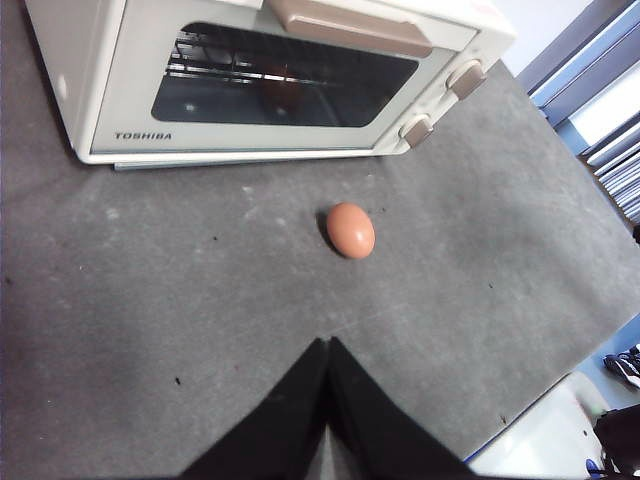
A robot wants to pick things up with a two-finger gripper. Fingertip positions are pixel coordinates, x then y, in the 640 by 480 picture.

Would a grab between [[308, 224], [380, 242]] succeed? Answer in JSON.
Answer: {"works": true}

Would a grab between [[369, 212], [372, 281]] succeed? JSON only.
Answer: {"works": false, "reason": "slips"}

